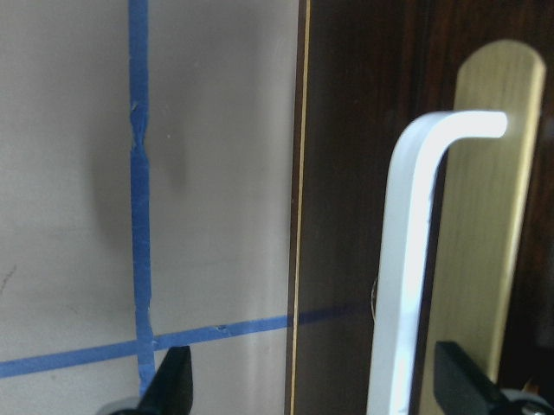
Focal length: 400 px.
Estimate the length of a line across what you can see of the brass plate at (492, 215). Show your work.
True size ≈ 2.8 cm
Edges: (440, 224), (520, 235)
Size in the image = √((520 − 440)² + (235 − 224)²) = 81 px
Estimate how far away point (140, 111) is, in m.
0.23
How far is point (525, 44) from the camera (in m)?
0.12
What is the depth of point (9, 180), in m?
0.21
